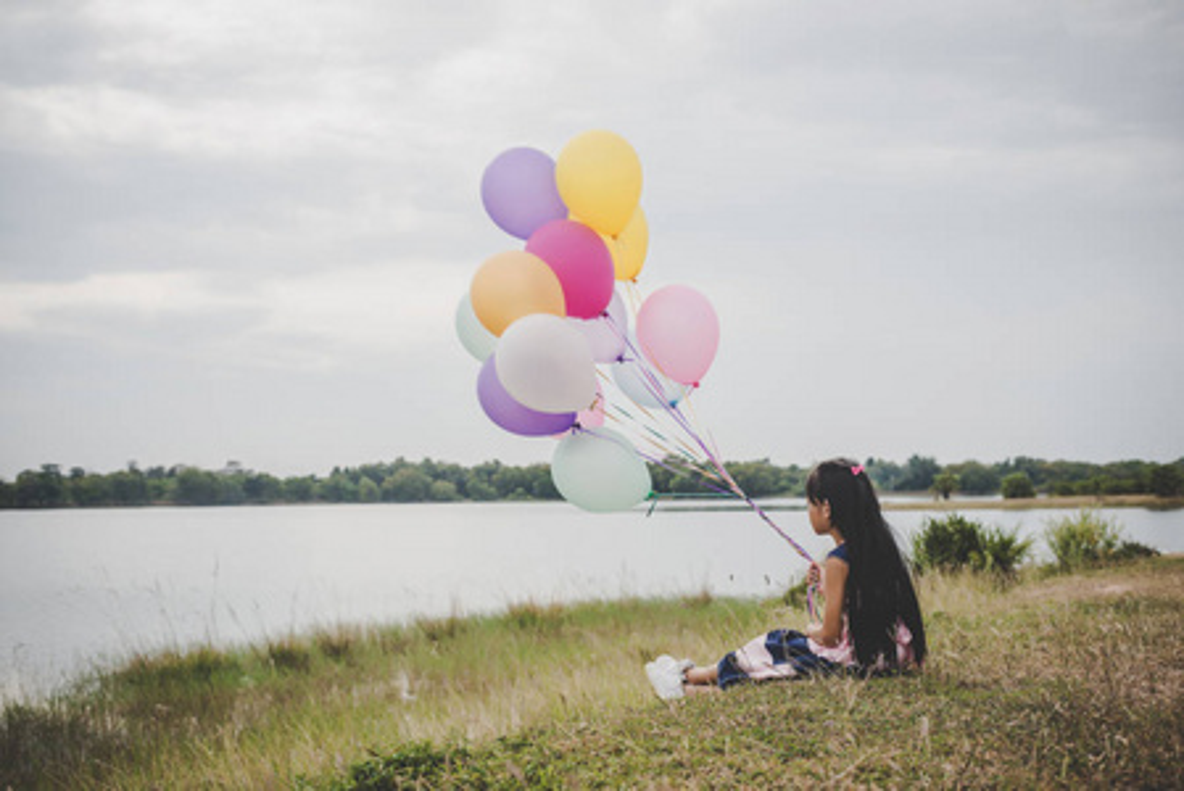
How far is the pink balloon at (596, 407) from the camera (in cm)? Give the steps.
Endpoints: (600, 386), (575, 423)
True size: about 32.8 cm
Size in the image = sqrt((600 - 575)^2 + (423 - 386)^2) = 45 px
Focal length: about 760 px
Distance = focal length * true size / size in the image = 760 * 32.8 / 45 = 554.0 cm
